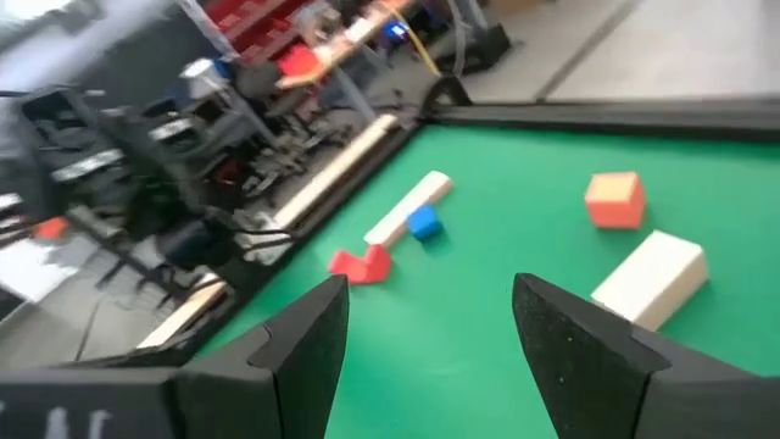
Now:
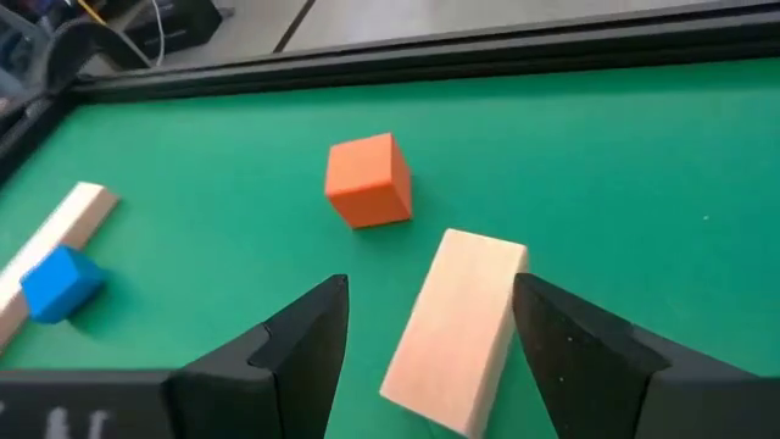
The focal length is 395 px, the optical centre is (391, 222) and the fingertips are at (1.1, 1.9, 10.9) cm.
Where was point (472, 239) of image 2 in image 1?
[667, 238]
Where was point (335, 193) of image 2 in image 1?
[590, 203]
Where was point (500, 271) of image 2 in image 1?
[678, 257]
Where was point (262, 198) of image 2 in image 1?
[541, 199]
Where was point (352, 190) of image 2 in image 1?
[602, 202]
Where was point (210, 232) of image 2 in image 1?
[506, 212]
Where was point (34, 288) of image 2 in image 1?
[413, 219]
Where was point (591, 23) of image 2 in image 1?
out of view
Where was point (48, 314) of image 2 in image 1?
[418, 233]
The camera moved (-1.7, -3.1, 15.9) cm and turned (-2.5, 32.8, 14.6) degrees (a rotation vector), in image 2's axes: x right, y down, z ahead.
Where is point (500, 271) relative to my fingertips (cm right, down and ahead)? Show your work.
Match in image 1: (678, 257)
Lens distortion: small
Corrected for the turn = (678, 257) rotated by (2.5, -32.8, -14.6) degrees = (413, 201)
Parallax in x = 413 − 500 = -87 px
Pixels from centre = 413 − 391 = 22 px
Depth = (focal length × move right − pixels from centre × move ahead) / parallax = (395 × (-1.7) − 22 × 15.9) / (-87) = (-671.5 − 349.8) / (-87) = -1021.3 / (-87) = 11.7 cm
Right of the camera = (x − centre x) × depth / focal length = (500 − 391) × 11.7 / 395 = 3.2 cm
Down from the camera = (y − centre y) × depth / focal length = (271 − 222) × 11.7 / 395 = 1.5 cm
From the fingertips = (right, down, depth) − fingertips = (3.2, 1.5, 11.7) − (1.1, 1.9, 10.9) = (2.1, -0.4, 0.8) cm
Is that point where the fingertips would close? maybe
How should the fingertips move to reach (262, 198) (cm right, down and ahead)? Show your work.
Match in image 1: (541, 199)
Lens distortion: small
Corrected for the turn = (541, 199) rotated by (2.5, -32.8, -14.6) degrees = (297, 176)
Parallax in x = 297 − 262 = 35 px
Pixels from centre = 297 − 391 = -94 px
Depth = (focal length × move right − pixels from centre × move ahead) / parallax = (395 × (-1.7) − (-94) × 15.9) / 35 = (-671.5 − (-1494.6)) / 35 = 823.1 / 35 = 23.5 cm
Right of the camera = (x − centre x) × depth / focal length = (262 − 391) × 23.5 / 395 = -7.7 cm
Down from the camera = (y − centre y) × depth / focal length = (198 − 222) × 23.5 / 395 = -1.4 cm
From the fingertips = (right, down, depth) − fingertips = (-7.7, -1.4, 23.5) − (1.1, 1.9, 10.9) = (-8.8, -3.3, 12.6) cm
Is that point where the fingertips would close? no
